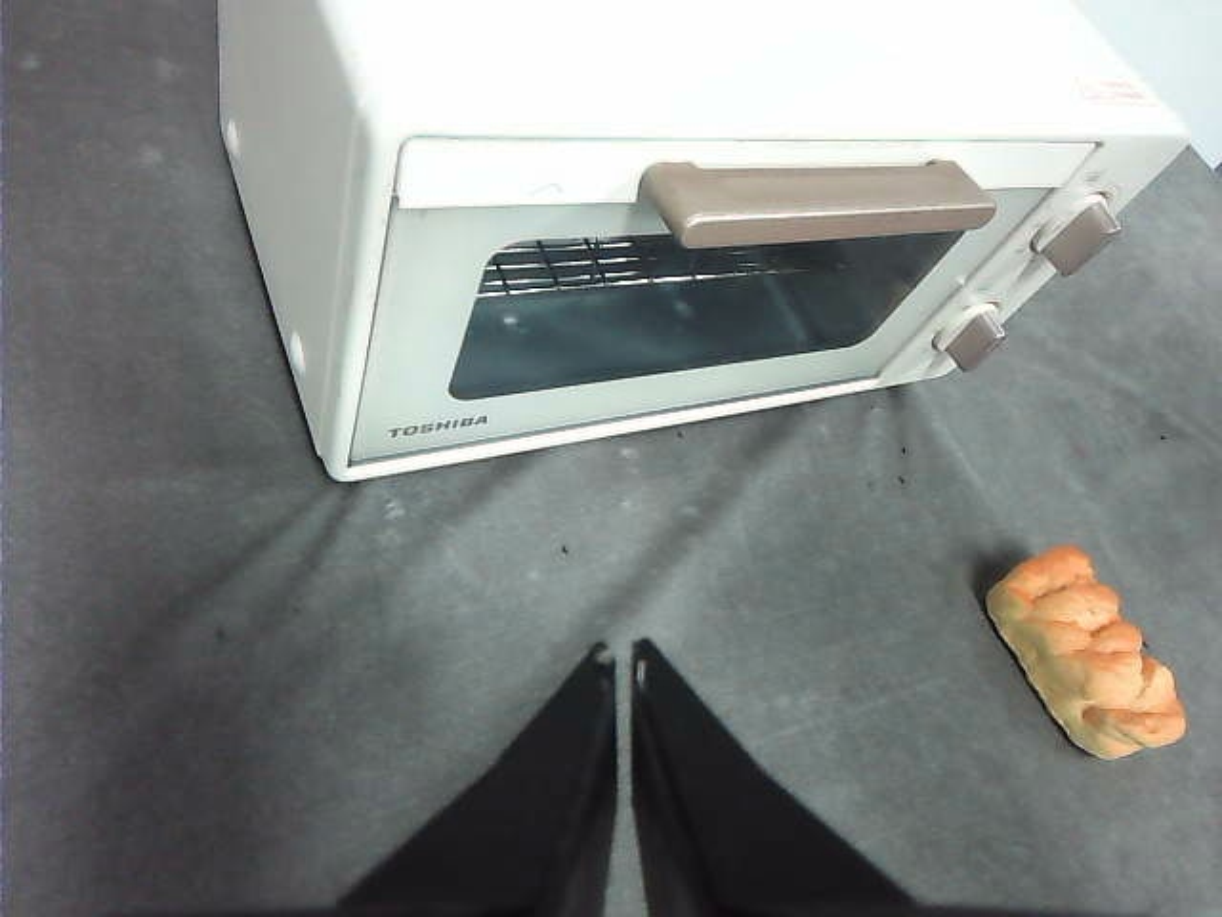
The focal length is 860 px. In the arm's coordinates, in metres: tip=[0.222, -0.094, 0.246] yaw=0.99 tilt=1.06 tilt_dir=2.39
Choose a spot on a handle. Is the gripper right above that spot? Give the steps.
Handle: at (715, 209)
Spot straight below the gripper: below the image
Offset right in the image ≈ 0.035 m
Offset up in the image ≈ 0.154 m
Image right, in the arm's axes = (cos(yaw), sin(yaw)) = (cos(0.99), sin(0.99)) = (0.549, 0.836)
Image up, in the arm's axes = (-sin(yaw), cos(yaw)) = (-0.836, 0.549)
Move = offset right * image right + offset up * image up = 0.035 * (0.549, 0.836) + 0.154 * (-0.836, 0.549) = (-0.110, 0.114) m
New position = tip + move = (0.222, -0.094) + (-0.110, 0.114) = (0.112, 0.020) m
Distance to move = sqrt((-0.110)^2 + 0.114^2) = 0.158 m
Lined up (within 0.02 m)? 0.158 >= 0.02, so no
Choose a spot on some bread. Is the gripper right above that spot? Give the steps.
Bread: at (1110, 692)
Spot straight below the gripper: below the image
Offset right in the image ≈ 0.293 m
Offset up in the image ≈ 0.106 m
Image right, in the arm's axes = (cos(yaw), sin(yaw)) = (cos(0.99), sin(0.99)) = (0.549, 0.836)
Image up, in the arm's axes = (-sin(yaw), cos(yaw)) = (-0.836, 0.549)
Move = offset right * image right + offset up * image up = 0.293 * (0.549, 0.836) + 0.106 * (-0.836, 0.549) = (0.072, 0.303) m
New position = tip + move = (0.222, -0.094) + (0.072, 0.303) = (0.294, 0.209) m
Distance to move = sqrt(0.072^2 + 0.303^2) = 0.311 m
Lined up (within 0.02 m)? 0.311 >= 0.02, so no
